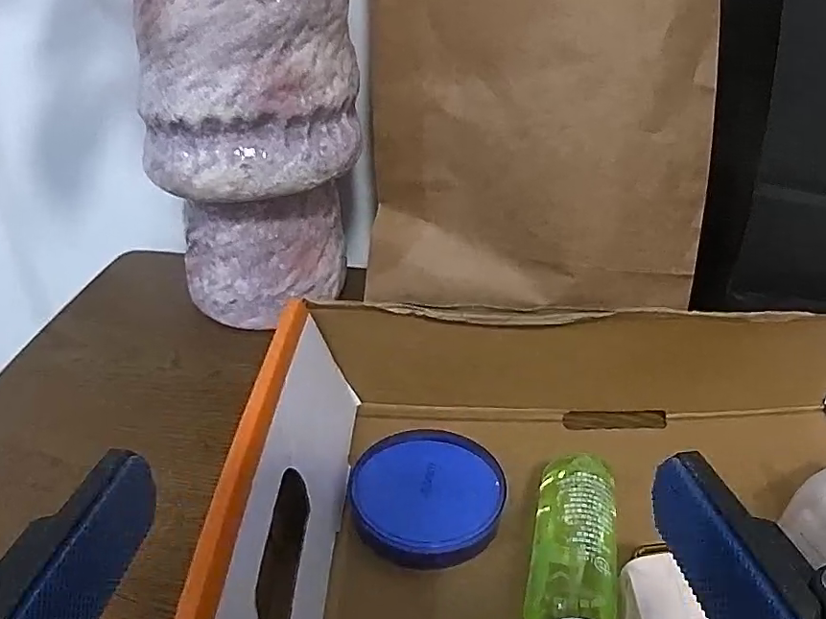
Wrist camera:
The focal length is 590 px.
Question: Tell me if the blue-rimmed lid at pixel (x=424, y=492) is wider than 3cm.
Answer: yep

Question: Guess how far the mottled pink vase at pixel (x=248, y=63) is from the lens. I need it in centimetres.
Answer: 26.5cm

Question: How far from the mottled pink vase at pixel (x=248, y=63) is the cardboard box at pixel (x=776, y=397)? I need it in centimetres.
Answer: 33.2cm

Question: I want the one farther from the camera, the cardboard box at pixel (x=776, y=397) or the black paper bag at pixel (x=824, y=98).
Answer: the cardboard box

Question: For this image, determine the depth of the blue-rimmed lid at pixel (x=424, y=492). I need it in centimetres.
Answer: 23.3cm

